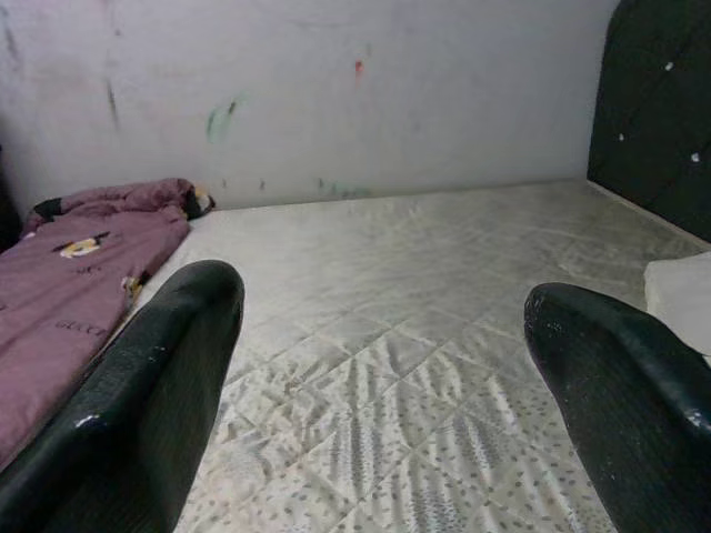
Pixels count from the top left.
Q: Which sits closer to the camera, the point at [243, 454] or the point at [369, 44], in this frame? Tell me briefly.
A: The point at [243, 454], by the look of it.
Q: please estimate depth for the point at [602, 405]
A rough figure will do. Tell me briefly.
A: The camera is 0.07 meters from the point at [602, 405].
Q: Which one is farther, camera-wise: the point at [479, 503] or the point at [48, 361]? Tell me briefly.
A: The point at [48, 361] is further.
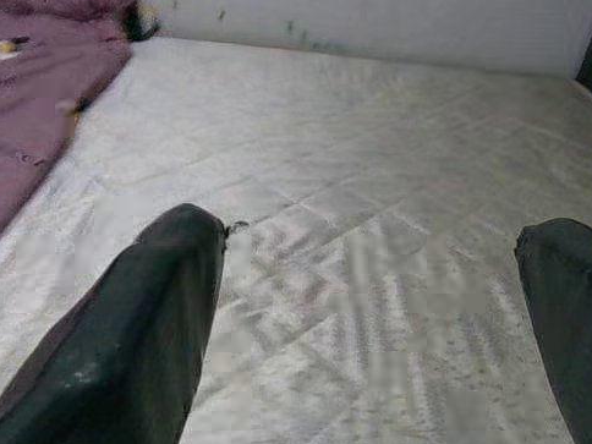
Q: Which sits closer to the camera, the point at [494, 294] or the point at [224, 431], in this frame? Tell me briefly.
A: The point at [224, 431], by the look of it.
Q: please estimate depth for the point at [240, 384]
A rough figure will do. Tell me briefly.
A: The camera is 0.52 meters from the point at [240, 384].
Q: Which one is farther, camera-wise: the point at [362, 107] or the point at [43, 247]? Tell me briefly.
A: The point at [362, 107] is further.
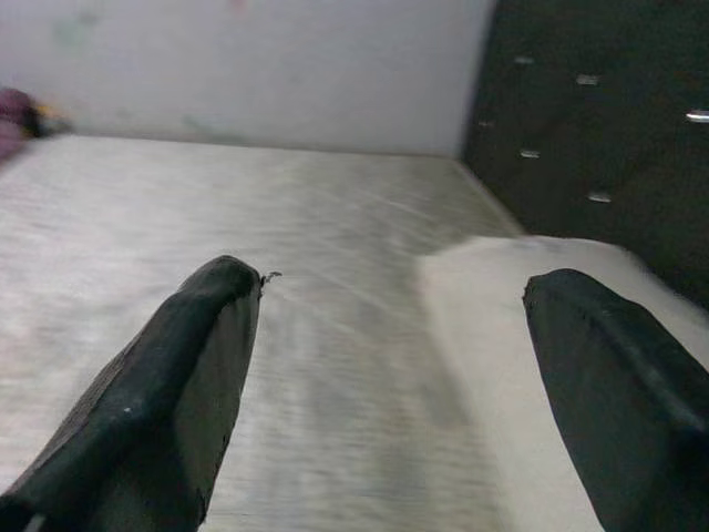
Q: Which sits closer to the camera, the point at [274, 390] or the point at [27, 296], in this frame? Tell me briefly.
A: The point at [274, 390], by the look of it.
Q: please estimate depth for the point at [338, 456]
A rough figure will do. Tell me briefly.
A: The camera is 0.52 meters from the point at [338, 456].
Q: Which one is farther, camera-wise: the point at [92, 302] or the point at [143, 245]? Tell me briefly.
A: The point at [143, 245] is further.
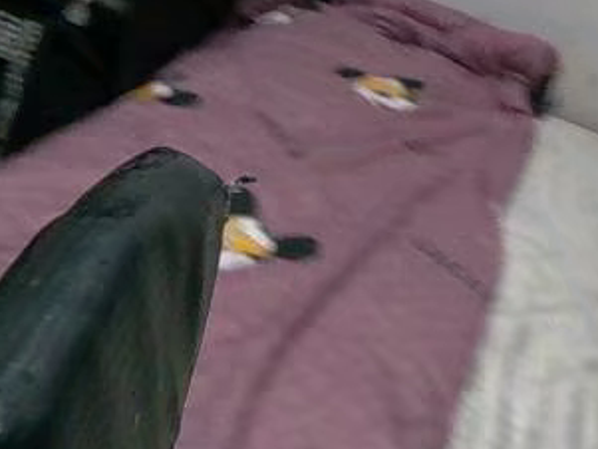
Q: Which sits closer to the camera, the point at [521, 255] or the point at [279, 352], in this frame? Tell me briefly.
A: The point at [279, 352], by the look of it.
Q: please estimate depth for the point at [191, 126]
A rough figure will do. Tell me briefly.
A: The camera is 0.94 meters from the point at [191, 126].
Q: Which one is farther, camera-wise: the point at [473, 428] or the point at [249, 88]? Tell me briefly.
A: The point at [249, 88] is further.
